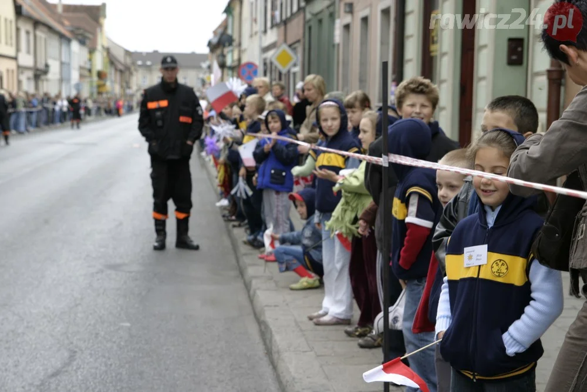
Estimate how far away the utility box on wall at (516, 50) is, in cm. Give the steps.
Endpoints: (515, 37), (514, 66)
Actual span ~ 34.0 cm
Span in the image = sqrt((515 - 514)**2 + (66 - 37)**2) = 29 px
Focal length ~ 970 px
Depth = focal length * actual span / span in the image = 970 * 34.0 / 29 = 1137.2 cm
